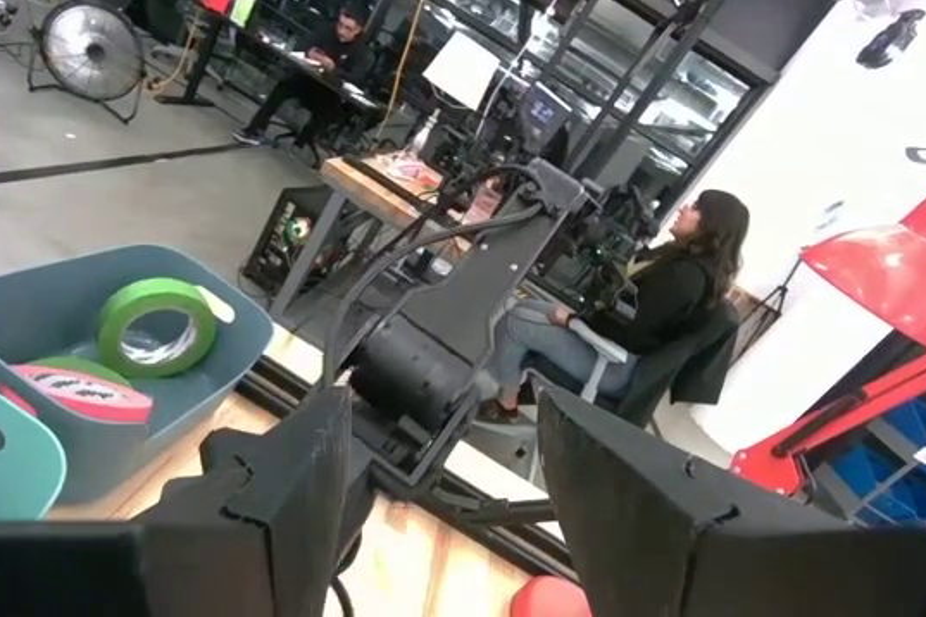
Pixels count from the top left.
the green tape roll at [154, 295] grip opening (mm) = 113
